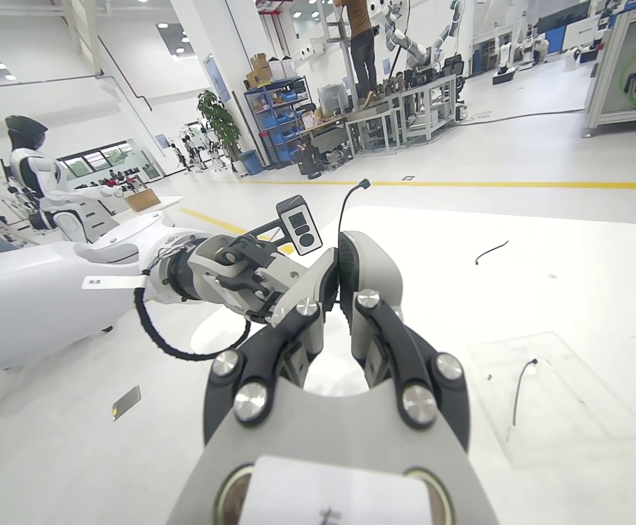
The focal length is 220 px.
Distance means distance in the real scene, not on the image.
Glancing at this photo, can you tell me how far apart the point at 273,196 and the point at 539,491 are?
3591 millimetres

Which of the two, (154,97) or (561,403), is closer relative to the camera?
(561,403)

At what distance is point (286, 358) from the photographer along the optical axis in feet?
0.241

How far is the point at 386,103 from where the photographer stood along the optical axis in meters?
3.584

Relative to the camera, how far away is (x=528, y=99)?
380.5 centimetres

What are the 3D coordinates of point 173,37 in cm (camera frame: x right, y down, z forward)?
(-394.2, -501.1, 533.4)

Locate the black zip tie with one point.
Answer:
(364, 184)

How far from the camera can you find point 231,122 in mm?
4673

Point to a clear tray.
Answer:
(571,368)

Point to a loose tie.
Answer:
[492, 250]

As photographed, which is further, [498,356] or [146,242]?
[498,356]

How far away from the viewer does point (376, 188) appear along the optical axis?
2695 millimetres

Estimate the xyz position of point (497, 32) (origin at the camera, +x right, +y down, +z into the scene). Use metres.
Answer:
(3.572, -4.739, 4.924)

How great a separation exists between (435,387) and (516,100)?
562.3 centimetres

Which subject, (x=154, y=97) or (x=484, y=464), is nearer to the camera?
(x=484, y=464)

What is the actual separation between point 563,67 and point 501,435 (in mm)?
7196

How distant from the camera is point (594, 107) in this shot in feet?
7.088

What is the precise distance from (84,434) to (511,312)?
5.790ft

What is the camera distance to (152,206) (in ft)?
7.714

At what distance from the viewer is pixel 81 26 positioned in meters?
4.354
